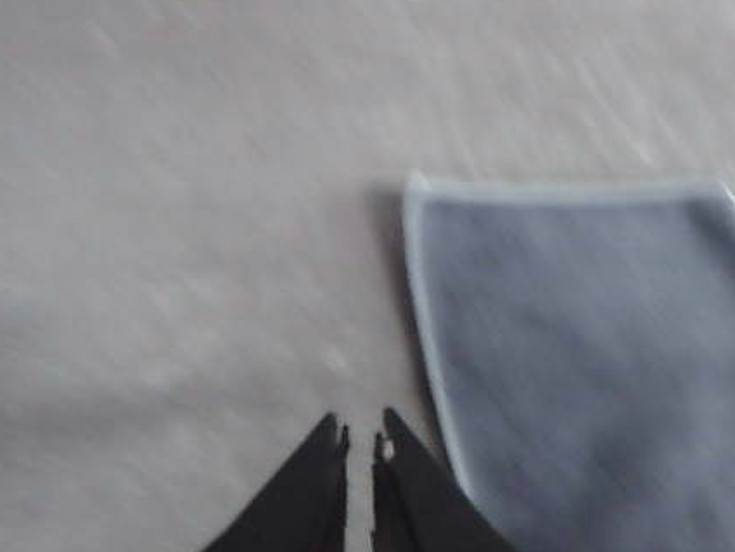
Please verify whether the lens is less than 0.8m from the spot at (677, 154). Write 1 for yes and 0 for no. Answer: 1
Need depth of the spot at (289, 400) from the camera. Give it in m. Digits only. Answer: 0.32
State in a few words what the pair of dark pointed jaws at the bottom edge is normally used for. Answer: Gripping and picking up objects
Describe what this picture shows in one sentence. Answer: A blurry view from above shows a blue-grey cloth with a pale border lying on a light greyish surface, with two dark gripper fingers at the bottom.
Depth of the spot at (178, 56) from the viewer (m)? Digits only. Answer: 0.38
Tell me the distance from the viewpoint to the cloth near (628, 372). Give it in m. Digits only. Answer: 0.41
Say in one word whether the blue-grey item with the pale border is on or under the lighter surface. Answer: On
